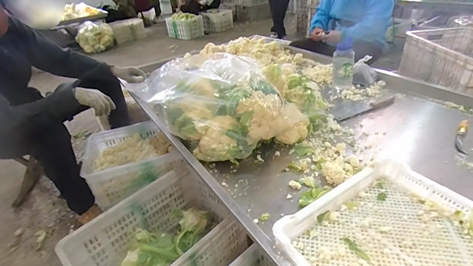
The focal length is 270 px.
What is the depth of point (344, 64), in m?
1.17
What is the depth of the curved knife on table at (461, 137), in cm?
88.8
